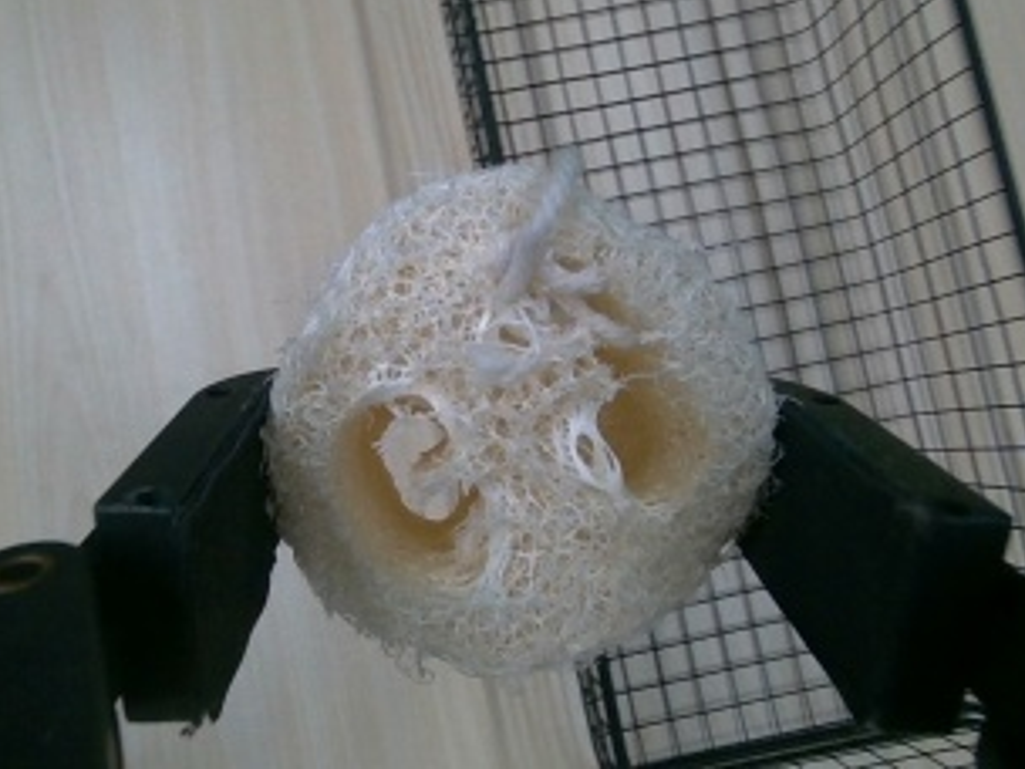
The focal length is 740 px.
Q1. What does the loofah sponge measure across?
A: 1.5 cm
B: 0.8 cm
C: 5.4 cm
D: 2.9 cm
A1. C

